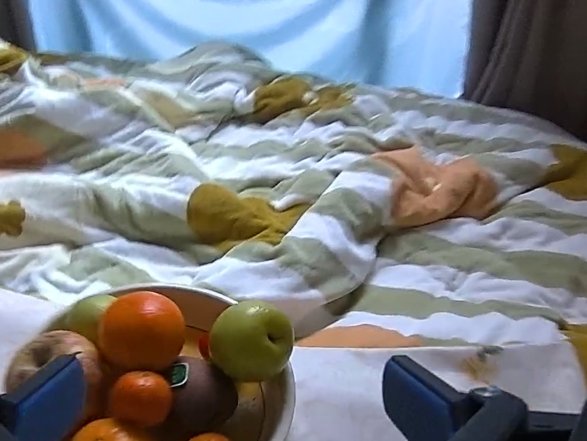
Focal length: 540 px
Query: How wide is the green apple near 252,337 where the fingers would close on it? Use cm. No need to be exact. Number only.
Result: 5
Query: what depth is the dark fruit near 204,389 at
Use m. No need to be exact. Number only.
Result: 0.32
